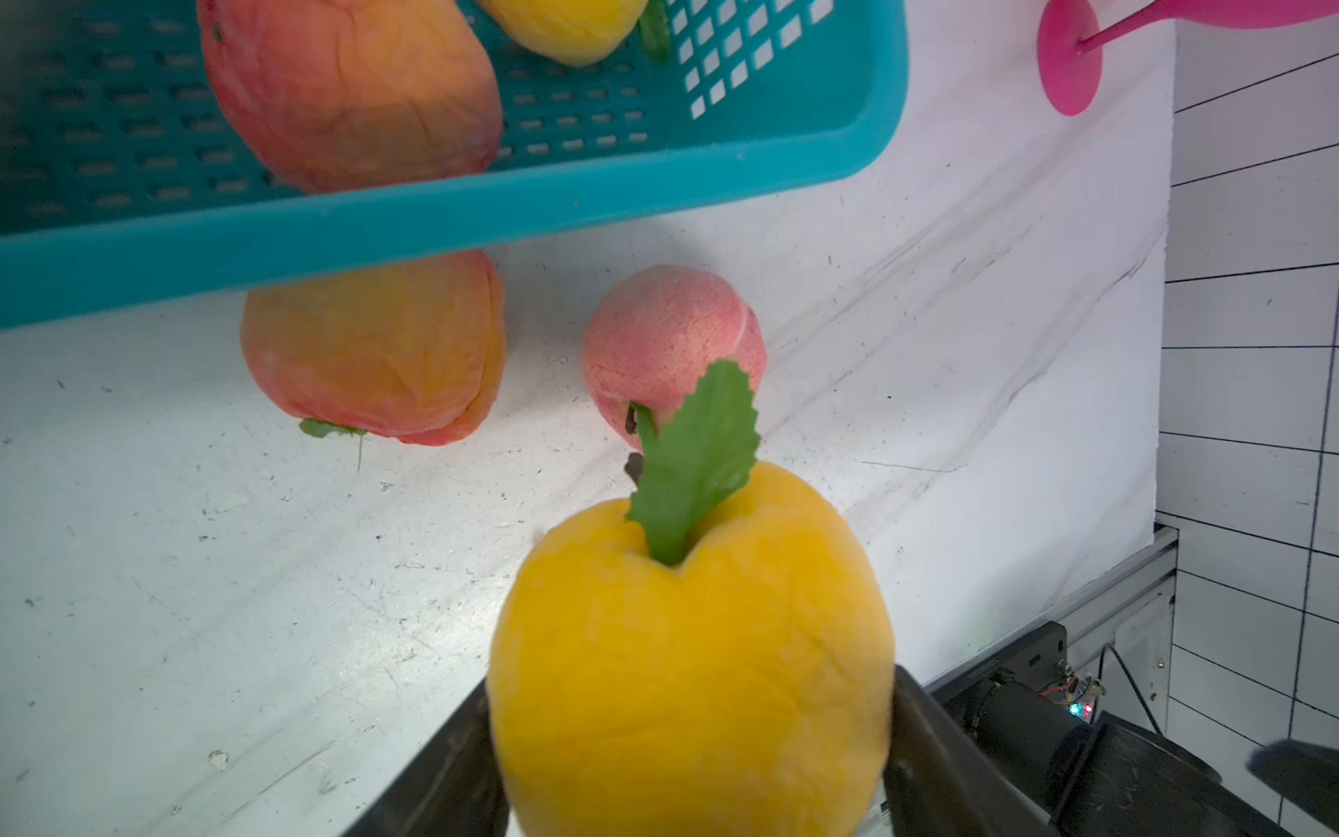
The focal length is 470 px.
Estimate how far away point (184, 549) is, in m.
0.166
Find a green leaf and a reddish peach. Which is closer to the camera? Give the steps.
Green leaf: pixel (699, 455), depth ≈ 7.9 cm
Reddish peach: pixel (671, 321), depth ≈ 16.0 cm
Depths: 7.9 < 16.0
Closer: green leaf
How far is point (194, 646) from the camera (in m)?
0.170
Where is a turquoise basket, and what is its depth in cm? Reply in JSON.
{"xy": [750, 79], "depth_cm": 18.0}
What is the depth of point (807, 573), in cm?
7.5
